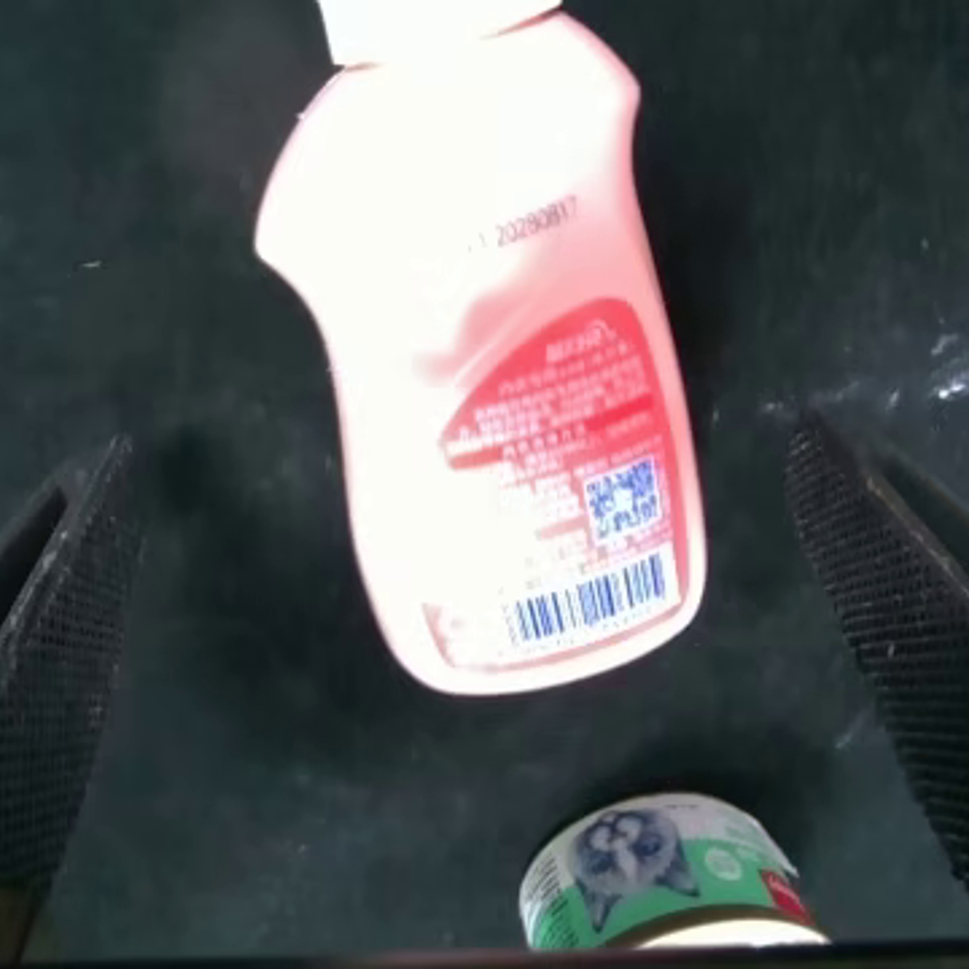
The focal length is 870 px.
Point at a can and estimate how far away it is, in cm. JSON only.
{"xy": [663, 876], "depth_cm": 17.9}
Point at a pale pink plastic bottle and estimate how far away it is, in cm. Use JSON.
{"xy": [493, 402], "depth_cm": 11.4}
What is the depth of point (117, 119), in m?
0.119
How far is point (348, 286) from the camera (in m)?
0.109
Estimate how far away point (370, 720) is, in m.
0.177
